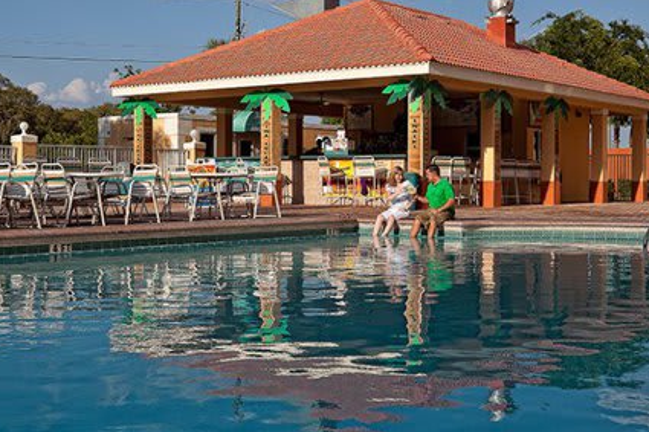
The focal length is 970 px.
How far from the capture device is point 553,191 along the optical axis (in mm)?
24124

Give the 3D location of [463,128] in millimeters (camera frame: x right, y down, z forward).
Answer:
(3724, -2336, 26105)

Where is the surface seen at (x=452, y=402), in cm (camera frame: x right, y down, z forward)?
(64, 92, 487)

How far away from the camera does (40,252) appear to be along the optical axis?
1236 cm

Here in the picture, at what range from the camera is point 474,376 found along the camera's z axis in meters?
5.44

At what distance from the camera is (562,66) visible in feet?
88.9

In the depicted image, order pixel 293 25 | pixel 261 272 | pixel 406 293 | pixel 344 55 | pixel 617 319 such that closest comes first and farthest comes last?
1. pixel 617 319
2. pixel 406 293
3. pixel 261 272
4. pixel 344 55
5. pixel 293 25

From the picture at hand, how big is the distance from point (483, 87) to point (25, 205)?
1002cm

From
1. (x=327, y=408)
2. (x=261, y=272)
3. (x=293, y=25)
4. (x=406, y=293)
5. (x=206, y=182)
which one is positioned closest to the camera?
(x=327, y=408)

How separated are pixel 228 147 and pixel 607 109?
10.5m

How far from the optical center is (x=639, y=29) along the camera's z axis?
43.6 m

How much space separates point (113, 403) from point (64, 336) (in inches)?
77.1

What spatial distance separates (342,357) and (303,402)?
1.11 metres

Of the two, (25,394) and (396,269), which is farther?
(396,269)

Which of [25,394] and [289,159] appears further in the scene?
[289,159]

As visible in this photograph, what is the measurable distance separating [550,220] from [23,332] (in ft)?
36.8

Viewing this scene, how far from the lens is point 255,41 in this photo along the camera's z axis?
958 inches

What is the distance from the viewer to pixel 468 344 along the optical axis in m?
6.40

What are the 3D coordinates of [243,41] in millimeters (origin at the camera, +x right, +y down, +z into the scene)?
(-2078, -4470, 24825)

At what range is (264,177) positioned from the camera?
15926 millimetres

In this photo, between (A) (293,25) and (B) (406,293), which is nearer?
(B) (406,293)

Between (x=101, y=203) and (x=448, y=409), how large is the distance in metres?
10.9

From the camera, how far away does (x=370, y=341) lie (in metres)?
6.49
